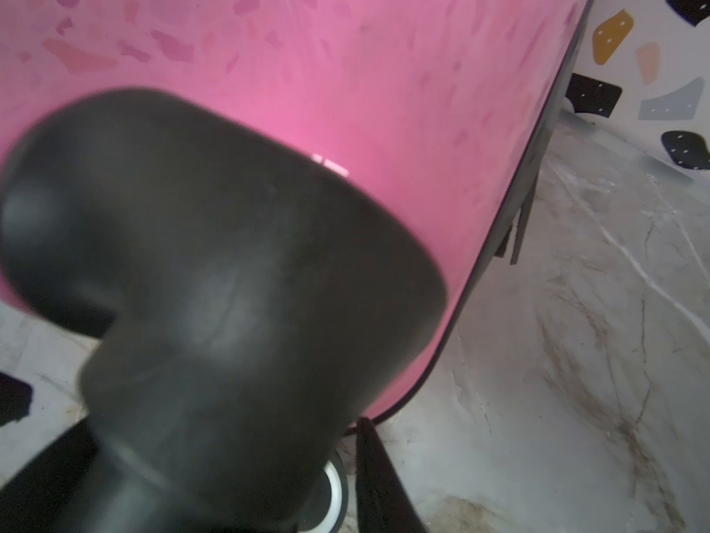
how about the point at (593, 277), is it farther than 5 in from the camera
Yes
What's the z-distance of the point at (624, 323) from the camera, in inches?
The depth is 10.1 in.
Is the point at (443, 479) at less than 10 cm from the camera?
No
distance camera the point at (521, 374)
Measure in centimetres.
Somewhere near 24.4 cm.
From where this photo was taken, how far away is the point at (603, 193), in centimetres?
It's roughly 29.8 cm from the lens.
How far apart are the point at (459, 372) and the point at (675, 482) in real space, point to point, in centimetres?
About 14.2 cm.
